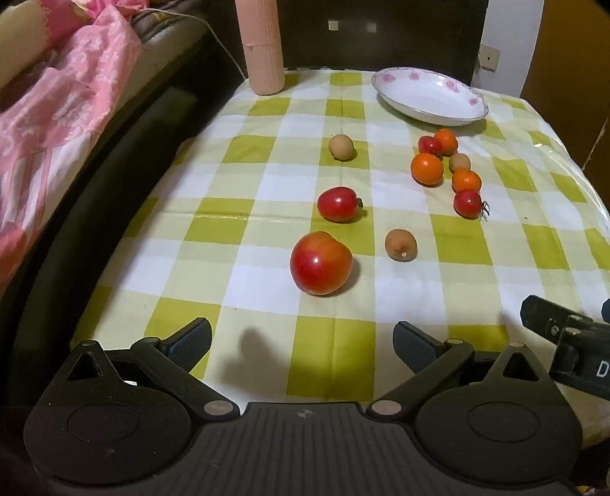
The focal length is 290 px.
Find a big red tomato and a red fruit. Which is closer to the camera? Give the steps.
Big red tomato: at (320, 262), depth ≈ 18.7 cm
Red fruit: at (339, 203), depth ≈ 23.4 cm
Depths: 18.7 < 23.4
Answer: big red tomato
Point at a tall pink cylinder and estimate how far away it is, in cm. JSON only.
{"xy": [257, 16], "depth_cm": 29.0}
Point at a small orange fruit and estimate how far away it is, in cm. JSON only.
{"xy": [426, 168], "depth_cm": 26.1}
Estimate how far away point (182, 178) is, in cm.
29.6
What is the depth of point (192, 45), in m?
0.392
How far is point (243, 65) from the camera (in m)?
0.455
